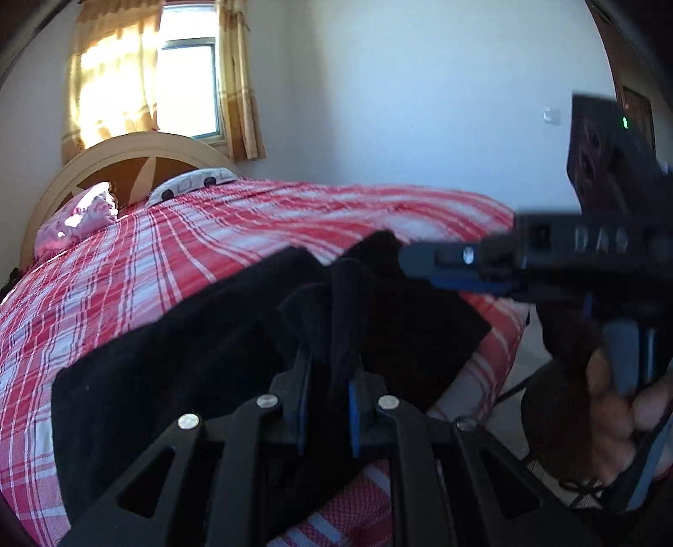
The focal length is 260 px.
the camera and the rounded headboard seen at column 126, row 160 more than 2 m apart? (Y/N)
N
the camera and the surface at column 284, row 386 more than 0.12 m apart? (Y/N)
N
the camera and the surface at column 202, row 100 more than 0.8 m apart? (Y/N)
Y
